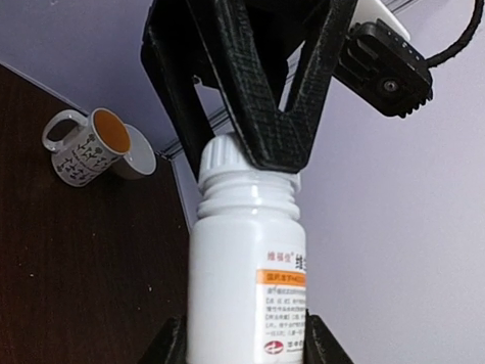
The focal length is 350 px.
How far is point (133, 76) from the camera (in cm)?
73.2
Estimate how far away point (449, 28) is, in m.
0.699
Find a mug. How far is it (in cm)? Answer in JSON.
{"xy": [98, 142], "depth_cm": 48.6}
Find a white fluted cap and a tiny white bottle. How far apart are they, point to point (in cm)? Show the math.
White fluted cap: pixel (224, 155), depth: about 9.2 cm
Tiny white bottle: pixel (248, 239), depth: about 8.0 cm
Gap in the image plane: about 2.0 cm
Depth gap = 9.2 - 8.0 = 1.2 cm
Distance = sqrt(gap in the image plane^2 + depth gap^2) = sqrt(2.0^2 + 1.2^2) = 2.3 cm
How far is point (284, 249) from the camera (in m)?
0.081
